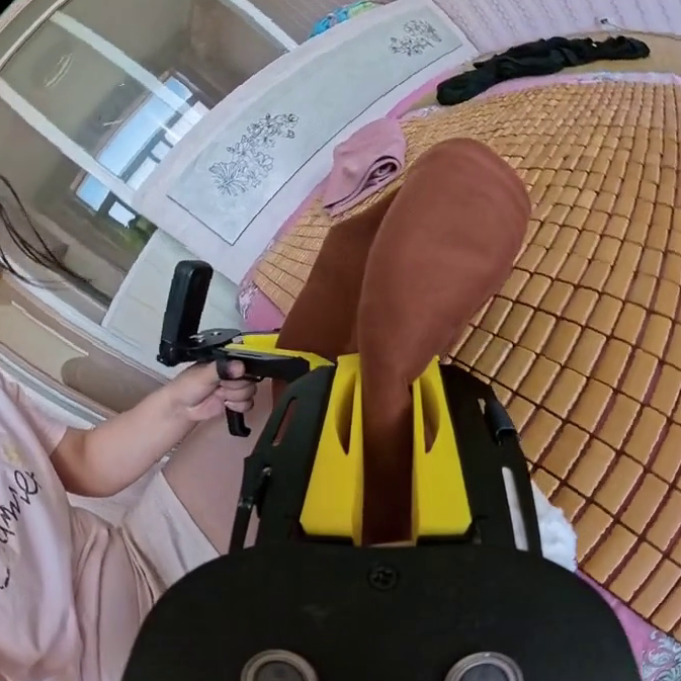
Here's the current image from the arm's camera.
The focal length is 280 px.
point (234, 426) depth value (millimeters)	329
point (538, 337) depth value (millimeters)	207
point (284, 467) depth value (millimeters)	72
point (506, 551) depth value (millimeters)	40
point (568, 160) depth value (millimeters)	272
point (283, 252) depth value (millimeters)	877
